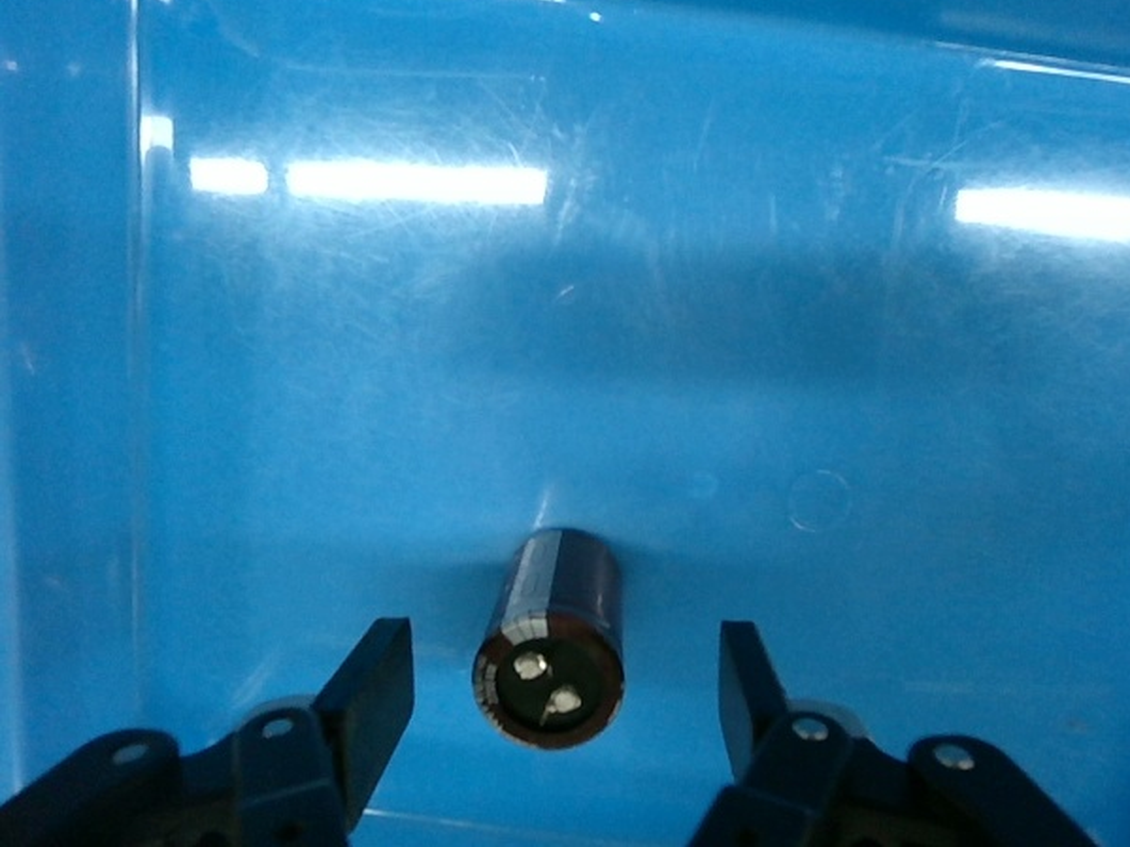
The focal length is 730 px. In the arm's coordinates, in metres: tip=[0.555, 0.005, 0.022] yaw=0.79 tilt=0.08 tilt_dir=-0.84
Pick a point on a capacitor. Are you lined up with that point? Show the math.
Capacitor: at (553, 636)
Where the gripper would land: (563, 678)
Gap right in the picture ~ 0.000 m
Gap up in the picture ~ 0.021 m
Picture right, in the arm's axes = (cos(yaw), sin(yaw)) = (cos(0.79), sin(0.79)) = (0.704, 0.710)
Picture up, in the arm's axes = (-sin(yaw), cos(yaw)) = (-0.710, 0.704)
Move = gap right * picture right + gap up * picture up = 0.000 * (0.704, 0.710) + 0.021 * (-0.710, 0.704) = (-0.015, 0.015) m
New position = tip + move = (0.555, 0.005) + (-0.015, 0.015) = (0.540, 0.020) m
Length of the move = sqrt((-0.015)**2 + 0.015**2) = 0.021 m
Lined up (within 0.02 m)? 0.021 >= 0.02, so no
